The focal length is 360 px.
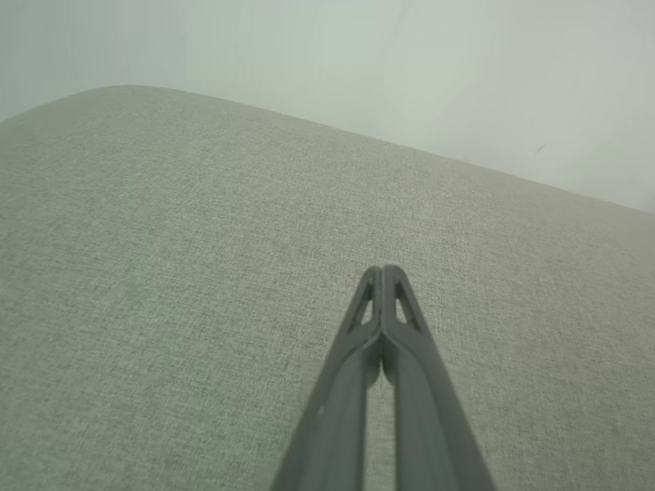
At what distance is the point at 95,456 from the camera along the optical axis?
0.14 meters

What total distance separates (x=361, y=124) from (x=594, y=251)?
41.3 cm

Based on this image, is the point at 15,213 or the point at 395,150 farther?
the point at 395,150

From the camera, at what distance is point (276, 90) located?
0.60 meters

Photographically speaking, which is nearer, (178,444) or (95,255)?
(178,444)

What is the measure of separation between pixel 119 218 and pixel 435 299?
20.7 centimetres

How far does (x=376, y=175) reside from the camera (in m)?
0.34

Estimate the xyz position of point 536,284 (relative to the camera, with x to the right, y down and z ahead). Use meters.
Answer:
(0.153, 0.028, 0.244)

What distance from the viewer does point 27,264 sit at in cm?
21.0

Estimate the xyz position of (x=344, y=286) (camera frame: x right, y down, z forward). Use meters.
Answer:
(0.011, 0.025, 0.222)

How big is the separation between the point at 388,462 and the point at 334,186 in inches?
8.53

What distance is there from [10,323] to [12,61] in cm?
68.5

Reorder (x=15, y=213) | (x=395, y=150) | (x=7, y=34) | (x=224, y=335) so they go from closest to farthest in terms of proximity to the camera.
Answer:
(x=224, y=335) < (x=15, y=213) < (x=395, y=150) < (x=7, y=34)

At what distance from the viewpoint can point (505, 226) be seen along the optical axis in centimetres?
29.9

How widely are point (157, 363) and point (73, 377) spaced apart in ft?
0.11

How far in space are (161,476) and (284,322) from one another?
85 millimetres

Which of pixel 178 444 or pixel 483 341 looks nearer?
pixel 178 444

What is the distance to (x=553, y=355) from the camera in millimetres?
199

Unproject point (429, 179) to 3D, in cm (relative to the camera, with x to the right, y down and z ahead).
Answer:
(10.2, -6.6, 35.2)

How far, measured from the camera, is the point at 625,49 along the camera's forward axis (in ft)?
1.54

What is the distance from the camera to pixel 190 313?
0.644 feet

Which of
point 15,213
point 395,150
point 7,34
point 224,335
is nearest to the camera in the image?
point 224,335

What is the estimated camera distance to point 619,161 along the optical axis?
1.808 feet
